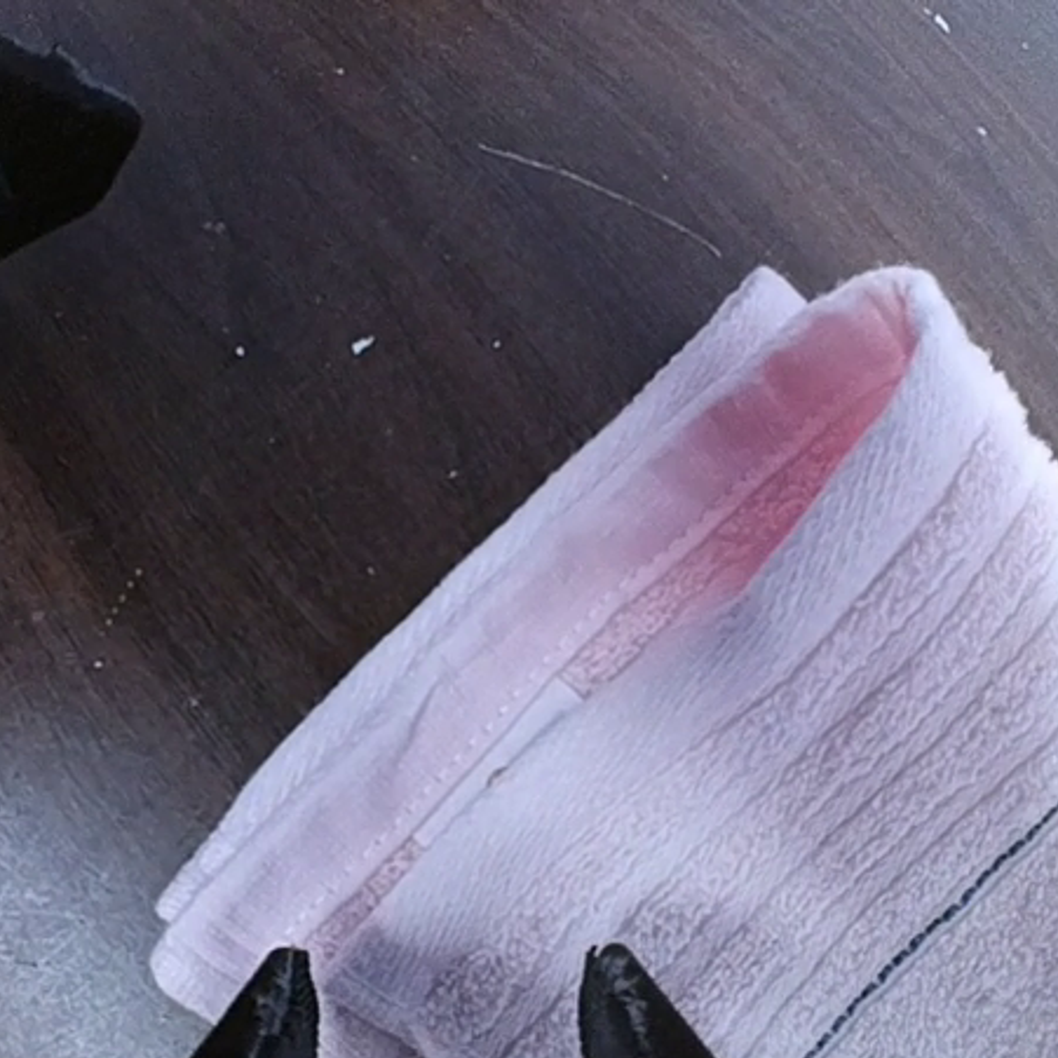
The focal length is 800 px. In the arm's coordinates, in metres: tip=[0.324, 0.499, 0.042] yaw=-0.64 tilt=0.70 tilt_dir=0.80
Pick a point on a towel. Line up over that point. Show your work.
Towel: at (768, 709)
Going straight down, the gripper lands at: (447, 975)
Gap right in the picture: about 0.041 m
Gap up in the picture: about 0.034 m
Picture right, in the arm's axes = (cos(yaw), sin(yaw)) = (cos(-0.64), sin(-0.64)) = (0.802, -0.597)
Picture up, in the arm's axes = (-sin(yaw), cos(yaw)) = (0.597, 0.802)
Move = gap right * picture right + gap up * picture up = 0.041 * (0.802, -0.597) + 0.034 * (0.597, 0.802) = (0.053, 0.003) m
New position = tip + move = (0.324, 0.499) + (0.053, 0.003) = (0.377, 0.502) m
Length of the move = sqrt(0.053^2 + 0.003^2) = 0.053 m
Lined up before moving (within 0.02 m)? 0.053 >= 0.02, so no
